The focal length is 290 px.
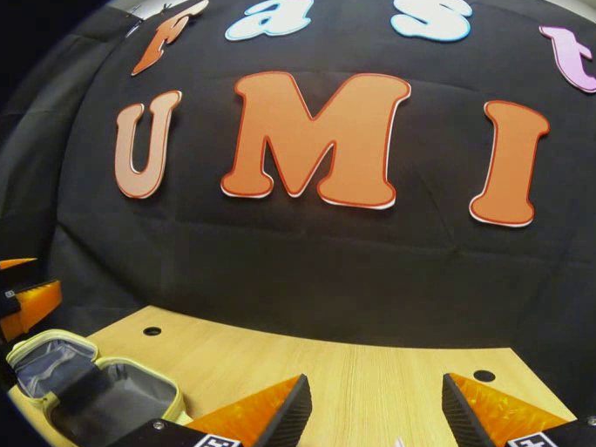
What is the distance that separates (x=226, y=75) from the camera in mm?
567

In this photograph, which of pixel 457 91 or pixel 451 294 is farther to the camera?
pixel 451 294

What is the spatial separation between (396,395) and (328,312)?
0.838 ft

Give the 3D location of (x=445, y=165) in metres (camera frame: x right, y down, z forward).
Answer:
(0.269, -0.134, 0.464)

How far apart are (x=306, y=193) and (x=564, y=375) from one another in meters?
0.965

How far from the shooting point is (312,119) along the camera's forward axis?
0.518 metres

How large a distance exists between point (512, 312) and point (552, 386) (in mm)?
424

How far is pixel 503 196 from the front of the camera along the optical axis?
1.440 feet

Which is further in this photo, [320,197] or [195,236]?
[195,236]

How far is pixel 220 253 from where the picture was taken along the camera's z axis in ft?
2.051

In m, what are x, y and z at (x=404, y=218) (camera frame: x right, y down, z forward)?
(0.201, -0.014, 0.503)

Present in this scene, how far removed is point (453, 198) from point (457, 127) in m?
0.162

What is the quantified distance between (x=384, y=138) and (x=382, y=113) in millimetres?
59

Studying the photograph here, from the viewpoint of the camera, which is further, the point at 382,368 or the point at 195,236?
the point at 195,236

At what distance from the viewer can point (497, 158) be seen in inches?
16.97

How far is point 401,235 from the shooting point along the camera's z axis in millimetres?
511

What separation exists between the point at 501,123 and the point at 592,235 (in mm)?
381

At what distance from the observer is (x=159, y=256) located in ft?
2.222

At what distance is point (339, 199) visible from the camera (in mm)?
527

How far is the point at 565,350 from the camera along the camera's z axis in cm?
42.4

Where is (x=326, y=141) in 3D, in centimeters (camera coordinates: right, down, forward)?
(4.7, -17.8, 51.6)
